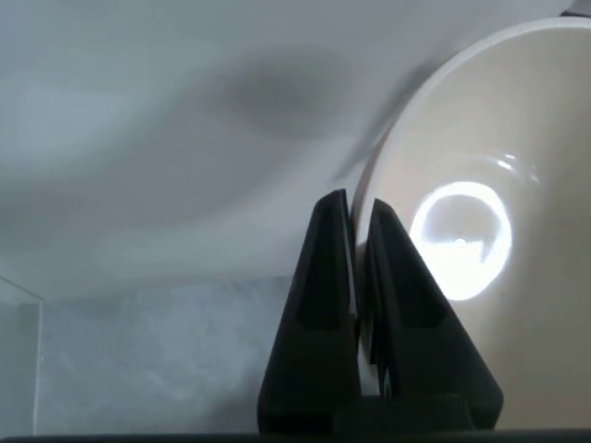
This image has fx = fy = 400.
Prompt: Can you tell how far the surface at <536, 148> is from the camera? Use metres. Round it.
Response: 0.16 metres

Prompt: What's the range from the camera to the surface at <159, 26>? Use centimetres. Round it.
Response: 18 centimetres

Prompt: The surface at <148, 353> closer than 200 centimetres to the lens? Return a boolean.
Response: True

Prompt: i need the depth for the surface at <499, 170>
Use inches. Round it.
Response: 6 inches

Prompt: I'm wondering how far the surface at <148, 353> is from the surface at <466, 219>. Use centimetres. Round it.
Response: 70 centimetres

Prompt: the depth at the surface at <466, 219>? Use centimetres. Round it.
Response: 17 centimetres

